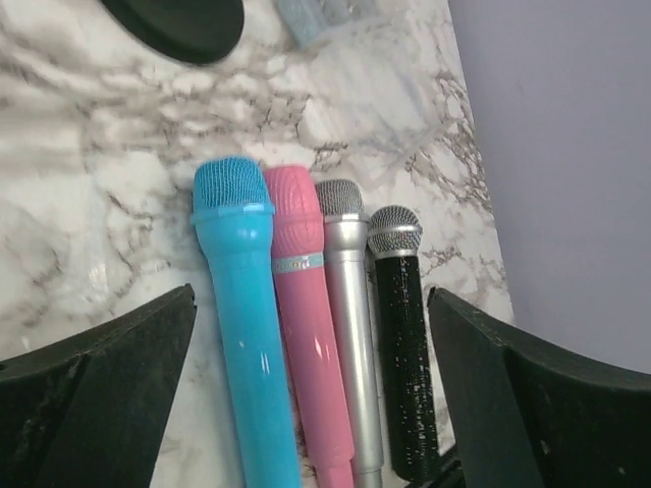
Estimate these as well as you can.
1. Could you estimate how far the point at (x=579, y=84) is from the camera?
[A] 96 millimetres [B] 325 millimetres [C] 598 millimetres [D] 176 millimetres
C
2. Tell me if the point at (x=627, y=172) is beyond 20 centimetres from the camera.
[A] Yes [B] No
A
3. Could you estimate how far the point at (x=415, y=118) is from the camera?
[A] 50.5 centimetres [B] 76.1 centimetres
A
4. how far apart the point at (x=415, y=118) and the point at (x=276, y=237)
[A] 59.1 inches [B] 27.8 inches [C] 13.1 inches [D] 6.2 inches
C
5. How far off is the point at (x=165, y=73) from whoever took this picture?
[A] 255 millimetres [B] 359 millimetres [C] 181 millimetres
A
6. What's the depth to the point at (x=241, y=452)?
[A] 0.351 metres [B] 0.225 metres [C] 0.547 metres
B
